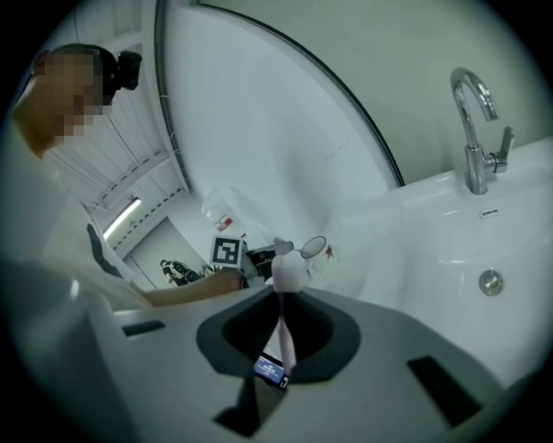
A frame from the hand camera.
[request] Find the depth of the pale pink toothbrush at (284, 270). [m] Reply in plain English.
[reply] The pale pink toothbrush at (284, 270) has a depth from the camera of 0.094 m.
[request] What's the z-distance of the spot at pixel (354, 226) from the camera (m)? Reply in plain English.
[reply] From the viewpoint of this photo, the spot at pixel (354, 226) is 0.417 m away.
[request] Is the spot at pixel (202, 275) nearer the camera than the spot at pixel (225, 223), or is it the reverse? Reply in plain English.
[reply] Of the spot at pixel (202, 275) and the spot at pixel (225, 223), the camera is closer to the spot at pixel (225, 223).
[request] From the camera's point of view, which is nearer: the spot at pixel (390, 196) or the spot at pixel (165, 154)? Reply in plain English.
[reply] Of the spot at pixel (390, 196) and the spot at pixel (165, 154), the camera is closer to the spot at pixel (390, 196).
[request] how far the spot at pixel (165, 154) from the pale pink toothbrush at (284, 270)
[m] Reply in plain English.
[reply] A straight line from the spot at pixel (165, 154) to the pale pink toothbrush at (284, 270) would be 2.800 m long.
